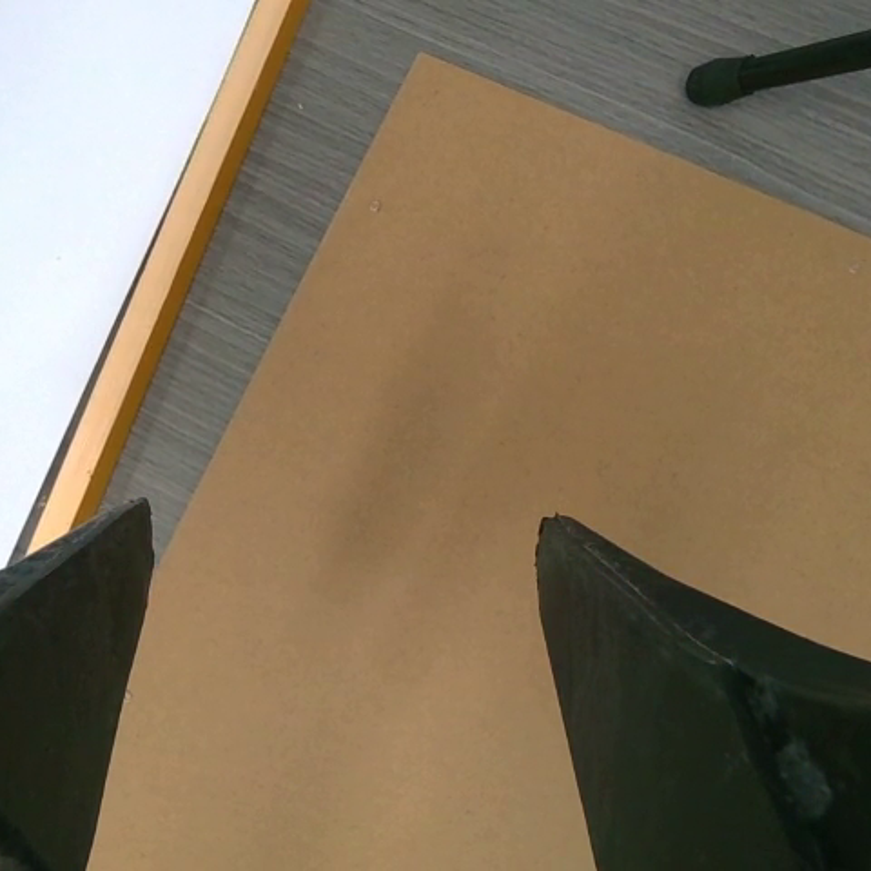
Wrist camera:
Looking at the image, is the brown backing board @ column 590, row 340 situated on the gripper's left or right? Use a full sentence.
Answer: For alignment with the brown backing board @ column 590, row 340, the direction of travel is right.
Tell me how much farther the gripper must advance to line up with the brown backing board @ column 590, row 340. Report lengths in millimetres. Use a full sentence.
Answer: Along where the gripper points, the separation between its tips and the brown backing board @ column 590, row 340 is 165 millimetres.
